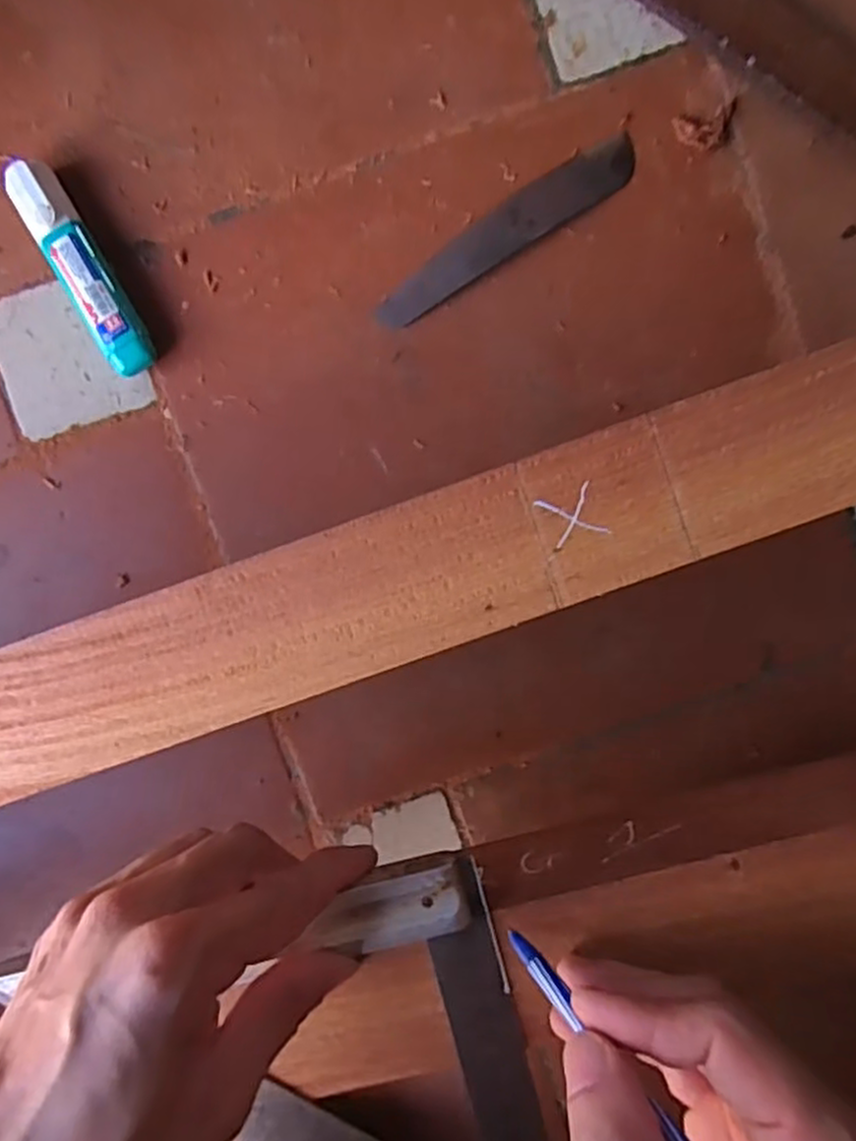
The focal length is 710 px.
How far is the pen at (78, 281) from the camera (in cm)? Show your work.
Edge pixels: (15, 159), (142, 372)
True span across the view: about 11.9 cm
Apparent span = sqrt((142 - 15)^2 + (372 - 159)^2) = 248 px
Distance from the camera = focal length * true span / apparent span = 710 * 11.9 / 248 = 34.1 cm
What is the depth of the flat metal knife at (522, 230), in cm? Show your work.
Edge pixels: (377, 313), (633, 150)
True span across the view: about 14.6 cm
Apparent span = sqrt((633 - 377)^2 + (313 - 150)^2) = 303 px
Distance from the camera = focal length * true span / apparent span = 710 * 14.6 / 303 = 34.2 cm
